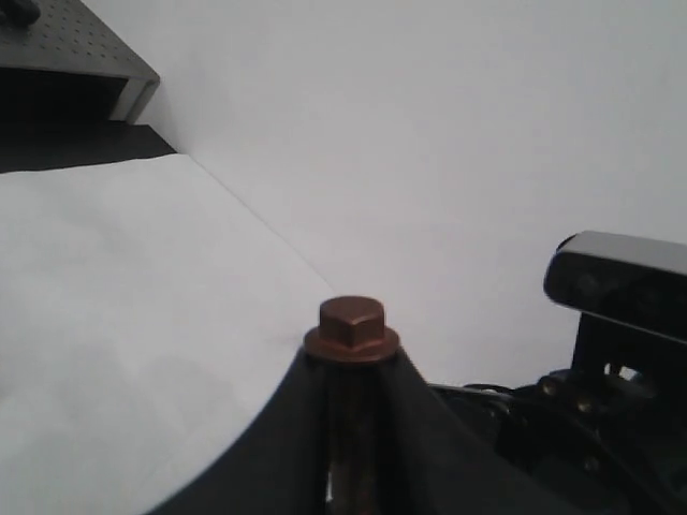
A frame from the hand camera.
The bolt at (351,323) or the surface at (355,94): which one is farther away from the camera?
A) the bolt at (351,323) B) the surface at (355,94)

B) the surface at (355,94)

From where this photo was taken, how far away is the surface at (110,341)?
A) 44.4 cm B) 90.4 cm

A) 44.4 cm

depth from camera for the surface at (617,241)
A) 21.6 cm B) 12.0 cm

A) 21.6 cm

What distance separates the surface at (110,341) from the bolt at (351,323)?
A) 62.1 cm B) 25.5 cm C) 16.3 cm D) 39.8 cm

D) 39.8 cm

